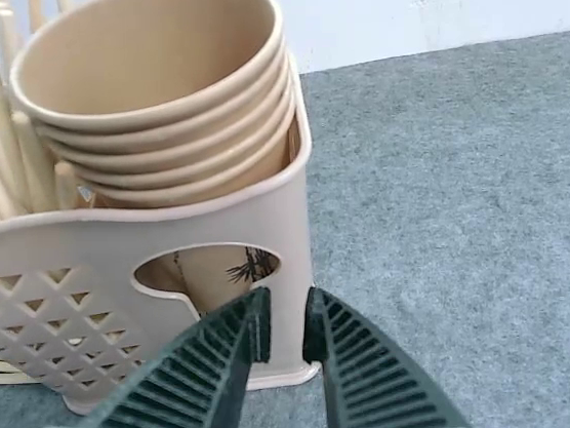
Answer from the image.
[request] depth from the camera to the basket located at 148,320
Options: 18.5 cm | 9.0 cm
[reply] 18.5 cm
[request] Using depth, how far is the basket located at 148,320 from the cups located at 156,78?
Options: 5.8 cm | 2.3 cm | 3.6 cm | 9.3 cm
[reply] 9.3 cm
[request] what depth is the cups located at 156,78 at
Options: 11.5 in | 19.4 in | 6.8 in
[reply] 6.8 in
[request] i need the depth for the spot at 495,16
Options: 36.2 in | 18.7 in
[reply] 18.7 in
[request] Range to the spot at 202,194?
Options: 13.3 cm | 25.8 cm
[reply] 13.3 cm
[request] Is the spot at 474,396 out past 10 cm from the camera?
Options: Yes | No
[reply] Yes
